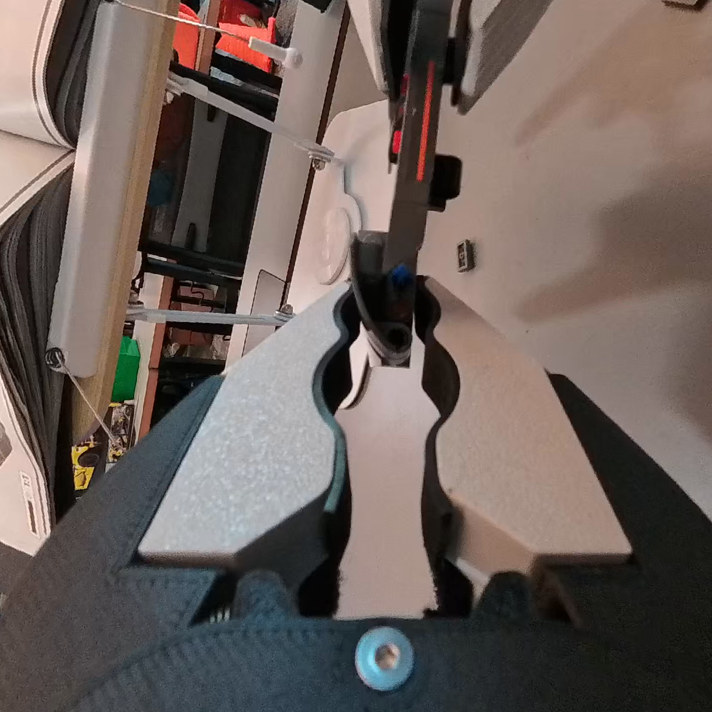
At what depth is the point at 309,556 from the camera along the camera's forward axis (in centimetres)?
7.4

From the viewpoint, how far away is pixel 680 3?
0.15m

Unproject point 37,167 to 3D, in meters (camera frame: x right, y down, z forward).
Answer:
(-0.160, -0.097, 0.248)

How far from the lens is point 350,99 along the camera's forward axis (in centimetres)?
39.7

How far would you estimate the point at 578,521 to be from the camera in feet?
0.22

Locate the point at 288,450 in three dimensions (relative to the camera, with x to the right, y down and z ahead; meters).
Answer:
(-0.011, 0.015, 0.080)

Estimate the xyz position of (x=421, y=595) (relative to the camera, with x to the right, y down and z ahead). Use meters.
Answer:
(0.037, 0.127, 0.257)

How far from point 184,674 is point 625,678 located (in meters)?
0.04

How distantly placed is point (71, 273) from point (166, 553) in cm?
24.0

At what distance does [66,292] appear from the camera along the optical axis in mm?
262

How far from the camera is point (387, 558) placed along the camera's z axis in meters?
0.29

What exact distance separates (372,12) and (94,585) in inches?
4.29

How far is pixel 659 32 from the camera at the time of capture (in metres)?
0.17

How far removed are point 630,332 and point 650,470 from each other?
0.372 feet

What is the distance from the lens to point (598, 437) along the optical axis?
78 millimetres

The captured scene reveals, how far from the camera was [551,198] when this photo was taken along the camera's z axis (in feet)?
0.67
